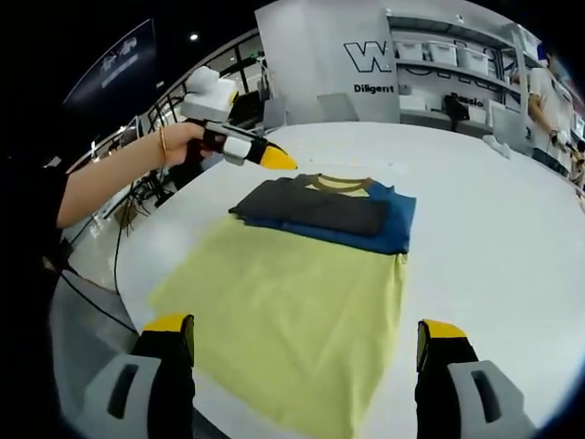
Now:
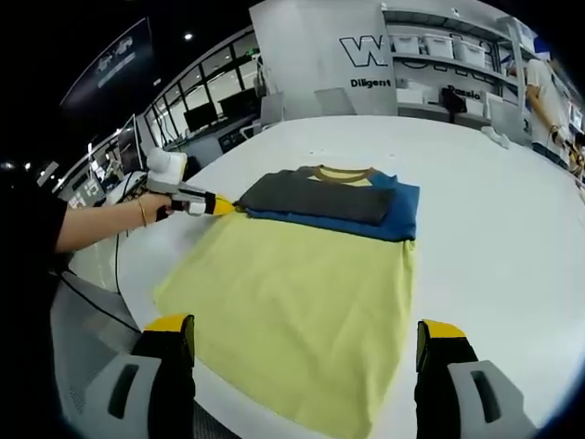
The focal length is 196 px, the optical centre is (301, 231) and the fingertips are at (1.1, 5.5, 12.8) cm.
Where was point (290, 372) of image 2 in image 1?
[279, 377]
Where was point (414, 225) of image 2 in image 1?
[408, 238]
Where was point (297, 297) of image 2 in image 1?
[289, 306]
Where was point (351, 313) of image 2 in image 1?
[340, 323]
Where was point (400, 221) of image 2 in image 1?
[394, 234]
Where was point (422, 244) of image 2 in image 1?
[415, 257]
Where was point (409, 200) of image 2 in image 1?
[404, 213]
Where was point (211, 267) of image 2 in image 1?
[207, 273]
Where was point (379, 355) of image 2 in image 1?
[365, 364]
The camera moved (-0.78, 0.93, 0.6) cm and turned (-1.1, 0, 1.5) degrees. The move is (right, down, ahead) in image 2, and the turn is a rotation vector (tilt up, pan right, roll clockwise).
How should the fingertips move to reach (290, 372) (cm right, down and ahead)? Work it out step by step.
Same point in image 1: (279, 377)
Lens distortion: too large to triangulate
Depth by eye ≈ 15.3 cm
Right of the camera ≈ -1.1 cm
Down from the camera ≈ 13.5 cm
Offset = (right, down, depth) − fingertips = (-1.1, 13.5, 15.3) − (1.1, 5.5, 12.8) = (-2.2, 8.0, 2.5) cm
Between the fingers? no
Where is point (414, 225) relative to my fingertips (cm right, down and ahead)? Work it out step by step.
Same point in image 1: (408, 238)
Lens distortion: too large to triangulate
Depth by eye ≈ 24.3 cm
Right of the camera ≈ 15.9 cm
Down from the camera ≈ -1.0 cm
Offset = (right, down, depth) − fingertips = (15.9, -1.0, 24.3) − (1.1, 5.5, 12.8) = (14.8, -6.5, 11.5) cm
Between the fingers? no
